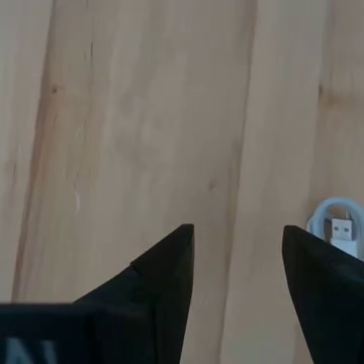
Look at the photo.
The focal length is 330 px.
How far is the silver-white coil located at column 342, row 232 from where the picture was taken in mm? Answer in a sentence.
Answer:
Along the camera's viewing axis, the silver-white coil located at column 342, row 232 is 194 millimetres out.
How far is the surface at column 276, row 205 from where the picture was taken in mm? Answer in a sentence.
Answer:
Along the camera's viewing axis, the surface at column 276, row 205 is 221 millimetres out.
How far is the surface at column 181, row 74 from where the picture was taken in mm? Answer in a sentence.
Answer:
Along the camera's viewing axis, the surface at column 181, row 74 is 229 millimetres out.
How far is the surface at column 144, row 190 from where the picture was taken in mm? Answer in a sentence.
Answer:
Along the camera's viewing axis, the surface at column 144, row 190 is 227 millimetres out.
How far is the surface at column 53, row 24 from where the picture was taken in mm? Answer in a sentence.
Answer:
Along the camera's viewing axis, the surface at column 53, row 24 is 236 millimetres out.
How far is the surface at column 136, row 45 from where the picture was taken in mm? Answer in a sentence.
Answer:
Along the camera's viewing axis, the surface at column 136, row 45 is 232 millimetres out.
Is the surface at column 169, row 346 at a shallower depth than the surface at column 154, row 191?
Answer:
yes
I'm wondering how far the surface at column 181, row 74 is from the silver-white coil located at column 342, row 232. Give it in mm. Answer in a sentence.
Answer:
The distance separating the silver-white coil located at column 342, row 232 and the surface at column 181, row 74 is roughly 150 millimetres.
